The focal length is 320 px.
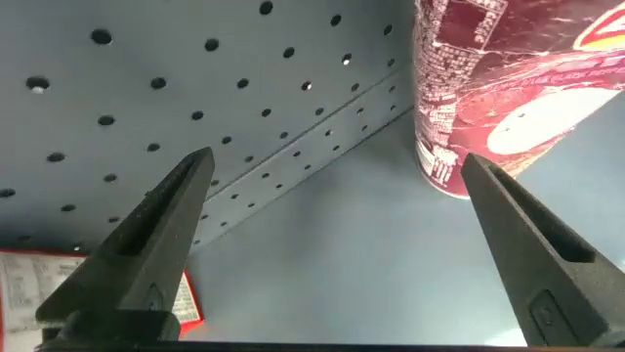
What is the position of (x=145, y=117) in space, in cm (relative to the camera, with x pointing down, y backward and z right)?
(-2.5, -12.7, -6.7)

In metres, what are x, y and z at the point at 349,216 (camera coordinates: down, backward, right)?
(0.025, -0.225, 0.026)

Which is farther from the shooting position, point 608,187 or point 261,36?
point 608,187

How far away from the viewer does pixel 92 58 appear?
0.325 feet

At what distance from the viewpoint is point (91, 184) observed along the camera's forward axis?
140mm

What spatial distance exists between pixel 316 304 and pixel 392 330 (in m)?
0.050

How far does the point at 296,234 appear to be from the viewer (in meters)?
0.231

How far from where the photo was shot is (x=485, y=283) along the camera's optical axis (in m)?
0.191

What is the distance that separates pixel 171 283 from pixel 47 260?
0.101 metres

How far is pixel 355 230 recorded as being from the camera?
0.726 feet

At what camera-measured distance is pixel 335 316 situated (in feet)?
0.680

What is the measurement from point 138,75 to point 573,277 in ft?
0.462

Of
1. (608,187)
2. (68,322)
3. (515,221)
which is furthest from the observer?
(608,187)

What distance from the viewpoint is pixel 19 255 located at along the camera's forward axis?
5.36 inches

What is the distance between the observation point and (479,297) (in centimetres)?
19.0

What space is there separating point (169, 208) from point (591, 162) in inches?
9.25

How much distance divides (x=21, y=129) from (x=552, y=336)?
168 millimetres

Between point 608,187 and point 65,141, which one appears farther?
point 608,187

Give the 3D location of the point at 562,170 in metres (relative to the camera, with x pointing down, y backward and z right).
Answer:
(-0.006, -0.195, 0.154)

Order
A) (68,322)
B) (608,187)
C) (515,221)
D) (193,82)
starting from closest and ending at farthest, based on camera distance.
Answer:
(68,322) < (515,221) < (193,82) < (608,187)

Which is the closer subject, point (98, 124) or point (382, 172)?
point (98, 124)

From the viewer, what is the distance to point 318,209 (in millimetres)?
232

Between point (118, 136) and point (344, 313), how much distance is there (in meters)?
0.164
